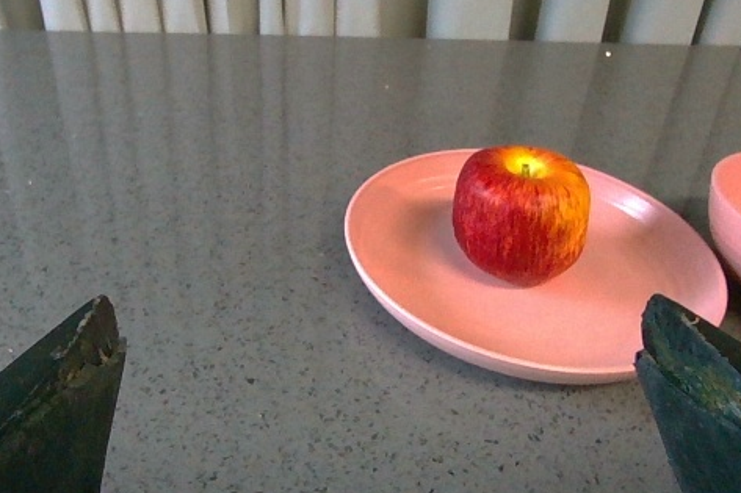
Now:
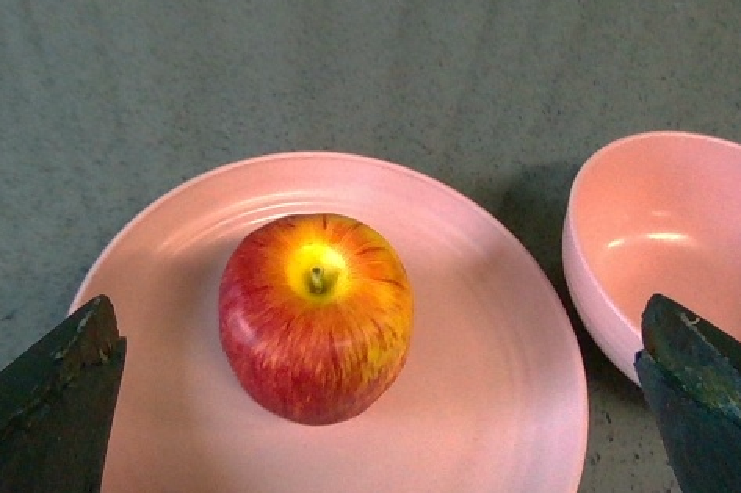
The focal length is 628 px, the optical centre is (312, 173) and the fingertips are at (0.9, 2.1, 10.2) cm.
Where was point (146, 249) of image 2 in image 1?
[394, 187]
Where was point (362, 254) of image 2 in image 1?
[556, 160]
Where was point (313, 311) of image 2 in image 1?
[524, 177]
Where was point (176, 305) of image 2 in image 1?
[412, 225]
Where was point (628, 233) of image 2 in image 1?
out of view
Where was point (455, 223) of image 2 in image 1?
[622, 203]
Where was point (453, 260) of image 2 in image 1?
[619, 228]
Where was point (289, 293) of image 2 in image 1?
[507, 170]
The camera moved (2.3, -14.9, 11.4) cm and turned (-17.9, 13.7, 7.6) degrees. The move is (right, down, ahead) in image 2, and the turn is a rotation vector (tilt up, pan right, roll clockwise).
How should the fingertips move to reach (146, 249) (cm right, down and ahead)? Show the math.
Same point in image 1: (394, 187)
Lens distortion: small
Corrected for the turn = (394, 187) rotated by (17.9, -13.7, -7.6) degrees = (230, -16)
Parallax in y = -16 - 249 = -265 px
Pixels from centre = -16 - 173 = -189 px
Depth = (focal length · move down - pixels from centre · move ahead) / parallax = (628 · (-14.9) - (-189) · 11.4) / (-265) = (-9357.2 - (-2154.6)) / (-265) = -7202.6 / (-265) = 27.2 cm
Right of the camera = (x - centre x) · depth / focal length = (146 - 312) · 27.2 / 628 = -7.2 cm
Down from the camera = (y - centre y) · depth / focal length = (249 - 173) · 27.2 / 628 = 3.3 cm
From the fingertips = (right, down, depth) - fingertips = (-7.2, 3.3, 27.2) - (0.9, 2.1, 10.2) = (-8.1, 1.2, 17.0) cm
Between the fingers? no
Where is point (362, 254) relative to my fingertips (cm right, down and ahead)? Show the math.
Same point in image 1: (556, 160)
Lens distortion: small
Corrected for the turn = (556, 160) rotated by (17.9, -13.7, -7.6) degrees = (387, -61)
Parallax in y = -61 - 254 = -315 px
Pixels from centre = -61 - 173 = -234 px
Depth = (focal length · move down - pixels from centre · move ahead) / parallax = (628 · (-14.9) - (-234) · 11.4) / (-315) = (-9357.2 - (-2667.6)) / (-315) = -6689.6 / (-315) = 21.2 cm
Right of the camera = (x - centre x) · depth / focal length = (362 - 312) · 21.2 / 628 = 1.7 cm
Down from the camera = (y - centre y) · depth / focal length = (254 - 173) · 21.2 / 628 = 2.7 cm
From the fingertips = (right, down, depth) - fingertips = (1.7, 2.7, 21.2) - (0.9, 2.1, 10.2) = (0.8, 0.6, 11.0) cm
Between the fingers? no
